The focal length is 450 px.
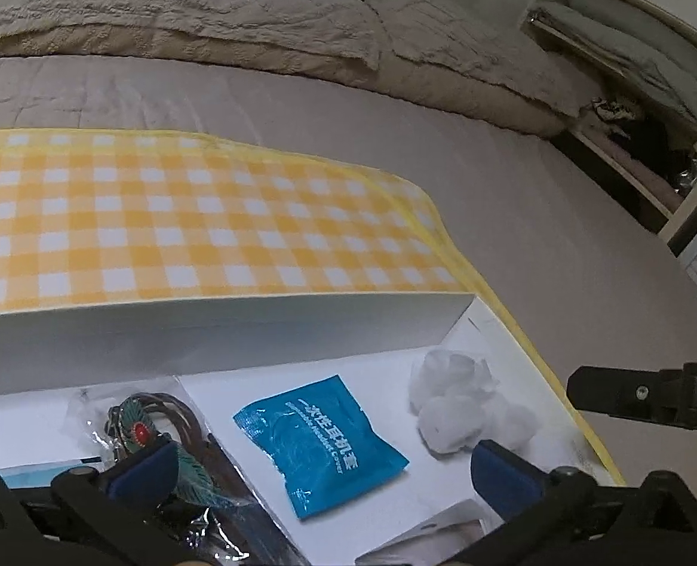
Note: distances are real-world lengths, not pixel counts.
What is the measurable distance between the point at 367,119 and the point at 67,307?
585 mm

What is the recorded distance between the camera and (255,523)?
6.07 inches

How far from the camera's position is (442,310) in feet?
0.934

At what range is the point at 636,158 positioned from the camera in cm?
112.6

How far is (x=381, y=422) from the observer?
0.235 meters

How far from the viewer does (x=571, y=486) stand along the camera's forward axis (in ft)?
0.265

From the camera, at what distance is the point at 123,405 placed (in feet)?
0.543

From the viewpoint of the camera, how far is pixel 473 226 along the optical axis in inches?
20.17

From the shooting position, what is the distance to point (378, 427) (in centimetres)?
23.1

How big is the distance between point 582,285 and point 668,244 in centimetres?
70.5

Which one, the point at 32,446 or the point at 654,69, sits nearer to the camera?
the point at 32,446

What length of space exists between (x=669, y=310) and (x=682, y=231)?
1.559ft

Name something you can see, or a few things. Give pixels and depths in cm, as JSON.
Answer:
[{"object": "metallic-looking card", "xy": [427, 537], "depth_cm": 16.4}, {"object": "blue headset-cover sachet", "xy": [320, 445], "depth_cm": 18.9}, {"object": "pale blue-and-white packet", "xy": [21, 471], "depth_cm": 11.9}, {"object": "teal ornament", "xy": [141, 430], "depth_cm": 16.1}, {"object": "bed", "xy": [535, 191], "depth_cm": 75.5}, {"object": "yellow checked blanket", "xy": [135, 215], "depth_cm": 27.9}]

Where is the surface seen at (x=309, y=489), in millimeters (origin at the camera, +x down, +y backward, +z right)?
(88, -175, -16)

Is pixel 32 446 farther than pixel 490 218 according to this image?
No

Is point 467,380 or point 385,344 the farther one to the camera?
point 385,344

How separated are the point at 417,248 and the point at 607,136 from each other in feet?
3.846

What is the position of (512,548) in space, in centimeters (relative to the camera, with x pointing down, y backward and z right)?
(4.3, -6.1, 2.8)
